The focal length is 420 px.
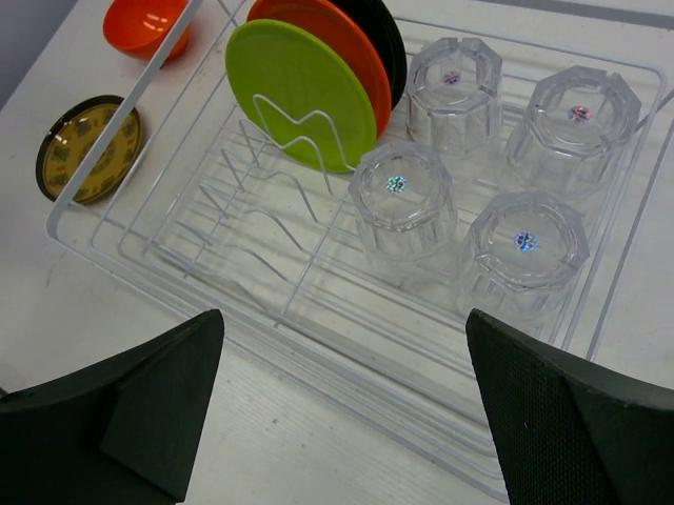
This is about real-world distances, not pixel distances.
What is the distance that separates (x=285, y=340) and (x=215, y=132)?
26.0 cm

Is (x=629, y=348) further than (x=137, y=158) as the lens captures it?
No

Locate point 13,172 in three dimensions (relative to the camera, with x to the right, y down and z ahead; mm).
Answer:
(-440, -115, 541)

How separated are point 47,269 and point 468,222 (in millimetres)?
468

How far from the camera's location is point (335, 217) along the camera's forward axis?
0.396 metres

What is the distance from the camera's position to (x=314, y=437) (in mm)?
345

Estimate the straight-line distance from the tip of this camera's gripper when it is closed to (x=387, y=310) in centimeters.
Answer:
21.8

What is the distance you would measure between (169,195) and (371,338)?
0.922ft

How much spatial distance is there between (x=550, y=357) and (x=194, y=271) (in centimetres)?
38.5

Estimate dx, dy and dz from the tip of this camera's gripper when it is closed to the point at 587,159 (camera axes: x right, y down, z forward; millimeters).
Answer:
(151, -80, 105)

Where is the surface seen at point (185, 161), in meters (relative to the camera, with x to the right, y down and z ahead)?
(-0.183, -0.112, 0.472)

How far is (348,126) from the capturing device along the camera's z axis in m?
0.343

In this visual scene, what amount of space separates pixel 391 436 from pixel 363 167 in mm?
210

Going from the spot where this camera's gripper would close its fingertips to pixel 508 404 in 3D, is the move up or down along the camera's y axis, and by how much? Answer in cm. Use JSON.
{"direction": "down", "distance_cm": 2.2}

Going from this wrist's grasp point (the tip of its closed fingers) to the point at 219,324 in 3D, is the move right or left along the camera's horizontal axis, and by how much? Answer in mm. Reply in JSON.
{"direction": "left", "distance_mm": 43}

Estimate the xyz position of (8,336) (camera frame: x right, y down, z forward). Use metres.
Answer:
(-0.377, 0.086, 0.458)

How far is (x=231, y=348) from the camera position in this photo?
15.26 inches

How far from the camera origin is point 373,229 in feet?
0.918

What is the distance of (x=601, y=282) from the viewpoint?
1.079 ft

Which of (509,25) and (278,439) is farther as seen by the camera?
(509,25)

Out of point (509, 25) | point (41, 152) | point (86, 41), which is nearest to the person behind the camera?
point (509, 25)

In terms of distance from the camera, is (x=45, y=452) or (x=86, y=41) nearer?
(x=45, y=452)

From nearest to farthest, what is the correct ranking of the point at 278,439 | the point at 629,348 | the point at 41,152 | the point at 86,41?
the point at 629,348, the point at 278,439, the point at 41,152, the point at 86,41

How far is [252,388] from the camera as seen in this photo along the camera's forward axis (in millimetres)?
370

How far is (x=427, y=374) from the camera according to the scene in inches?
13.33

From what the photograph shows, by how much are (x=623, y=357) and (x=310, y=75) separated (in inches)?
12.63

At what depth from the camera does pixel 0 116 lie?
585 mm
